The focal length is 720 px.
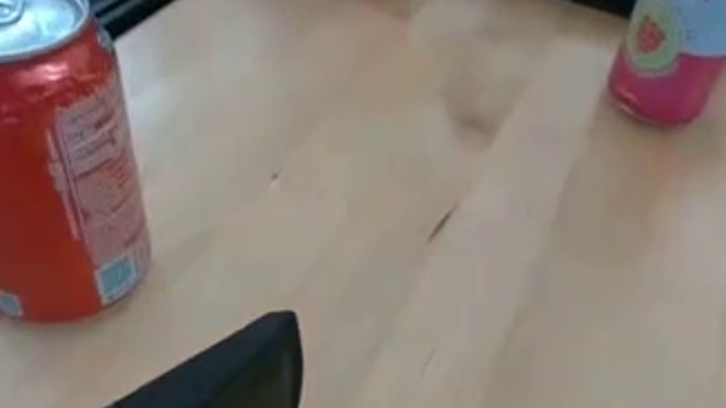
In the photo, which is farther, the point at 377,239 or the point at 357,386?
the point at 377,239

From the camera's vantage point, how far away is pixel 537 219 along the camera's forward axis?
1.198ft

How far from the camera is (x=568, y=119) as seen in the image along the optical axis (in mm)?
435

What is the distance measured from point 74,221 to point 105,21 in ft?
0.742

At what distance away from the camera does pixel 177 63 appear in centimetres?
43.5

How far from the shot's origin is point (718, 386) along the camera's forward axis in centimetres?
29.7

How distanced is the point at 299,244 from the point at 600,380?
0.149m

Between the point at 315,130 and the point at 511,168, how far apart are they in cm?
11.0

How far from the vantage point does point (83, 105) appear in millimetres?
237

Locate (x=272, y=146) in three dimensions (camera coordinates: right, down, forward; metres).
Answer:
(-0.046, -0.030, 0.389)

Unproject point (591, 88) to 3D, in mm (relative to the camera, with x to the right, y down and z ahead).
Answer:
(151, -77, 463)

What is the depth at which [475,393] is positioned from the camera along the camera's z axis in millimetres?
288

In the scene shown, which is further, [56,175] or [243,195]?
[243,195]

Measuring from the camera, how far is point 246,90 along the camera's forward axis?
422 mm

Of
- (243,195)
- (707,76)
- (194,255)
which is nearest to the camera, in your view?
(194,255)

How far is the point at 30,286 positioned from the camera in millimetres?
274

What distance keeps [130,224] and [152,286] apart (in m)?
0.042

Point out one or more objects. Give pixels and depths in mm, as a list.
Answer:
- pink-and-white can (682, 14): 388 mm
